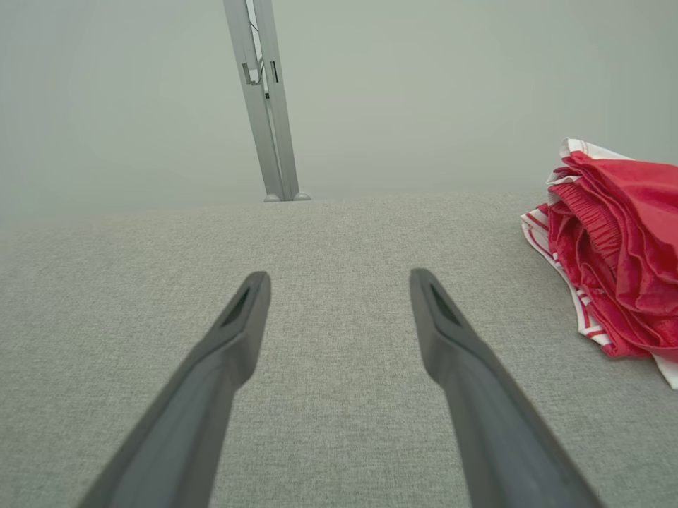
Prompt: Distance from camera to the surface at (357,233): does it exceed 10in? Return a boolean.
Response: True

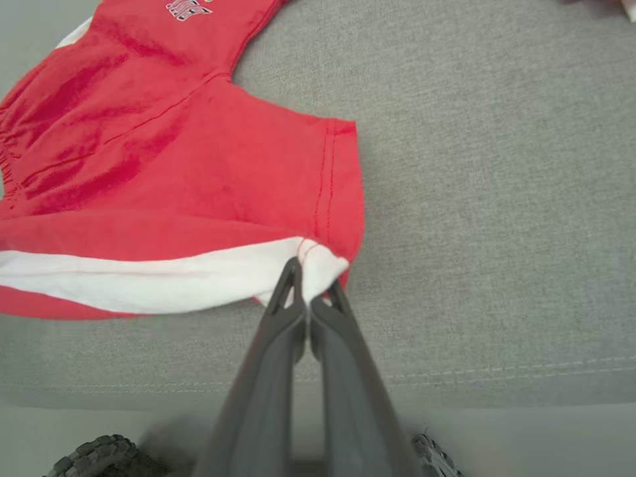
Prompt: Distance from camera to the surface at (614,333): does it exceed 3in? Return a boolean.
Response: True

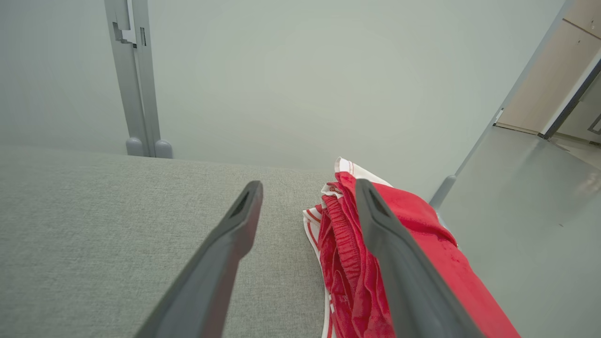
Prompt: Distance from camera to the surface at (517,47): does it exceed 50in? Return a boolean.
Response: False

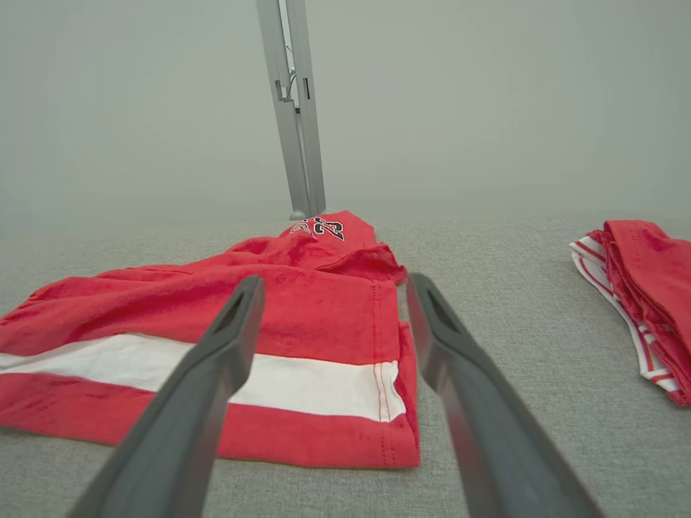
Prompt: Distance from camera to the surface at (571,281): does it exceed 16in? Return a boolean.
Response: False

